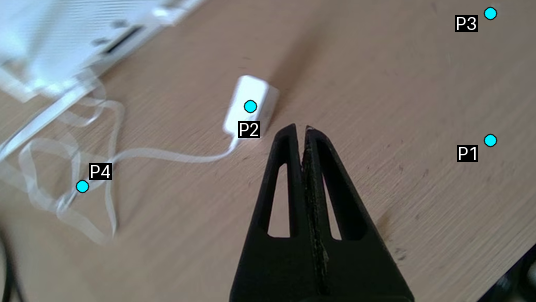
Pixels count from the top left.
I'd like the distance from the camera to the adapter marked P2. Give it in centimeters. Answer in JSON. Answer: {"estimate_cm": 32.7}
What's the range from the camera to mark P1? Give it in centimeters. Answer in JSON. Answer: {"estimate_cm": 32.5}
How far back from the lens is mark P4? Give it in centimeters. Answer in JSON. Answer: {"estimate_cm": 39.4}
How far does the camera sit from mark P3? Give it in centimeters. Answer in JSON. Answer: {"estimate_cm": 37.4}
